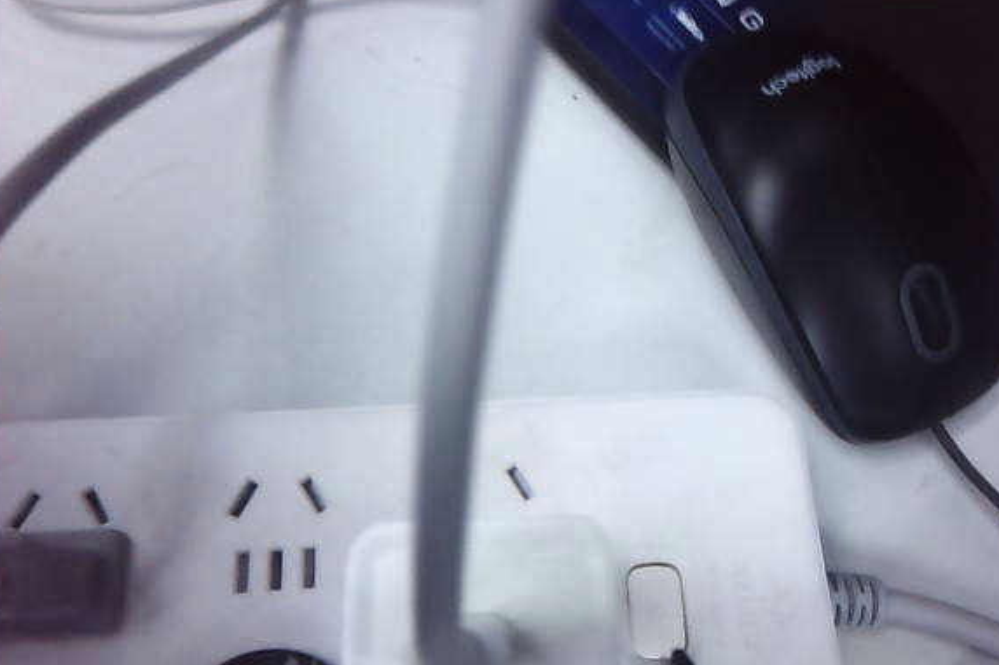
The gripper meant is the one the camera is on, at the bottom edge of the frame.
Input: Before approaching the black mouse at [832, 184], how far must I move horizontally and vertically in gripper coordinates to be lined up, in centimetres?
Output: Move 6.8 cm to the right and 2.1 cm up.
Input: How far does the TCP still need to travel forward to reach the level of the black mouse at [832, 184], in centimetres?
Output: Something like 11.1 cm.
